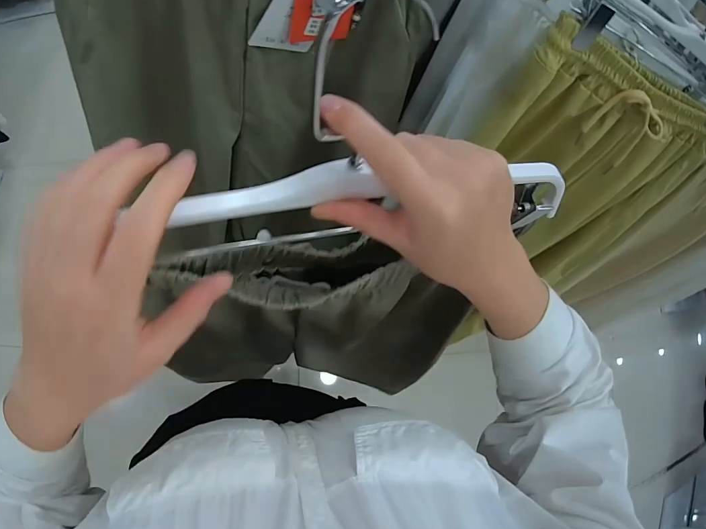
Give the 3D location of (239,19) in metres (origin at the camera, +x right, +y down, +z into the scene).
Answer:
(-0.087, -0.221, 0.313)

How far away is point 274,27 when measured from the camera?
32.3cm

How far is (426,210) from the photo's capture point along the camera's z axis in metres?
0.187

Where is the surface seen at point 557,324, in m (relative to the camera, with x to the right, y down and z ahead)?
(0.157, 0.041, 0.280)

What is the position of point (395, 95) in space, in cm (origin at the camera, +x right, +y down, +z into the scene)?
(5.9, -19.3, 45.2)

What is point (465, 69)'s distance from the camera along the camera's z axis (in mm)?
400

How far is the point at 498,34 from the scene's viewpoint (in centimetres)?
33.7

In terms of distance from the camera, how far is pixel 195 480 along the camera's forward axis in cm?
20.5

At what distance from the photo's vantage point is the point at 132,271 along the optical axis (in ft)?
0.466

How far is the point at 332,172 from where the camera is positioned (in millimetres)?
202

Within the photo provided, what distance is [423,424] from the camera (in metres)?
0.277

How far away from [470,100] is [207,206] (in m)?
0.329

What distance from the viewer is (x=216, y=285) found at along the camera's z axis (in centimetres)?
18.5
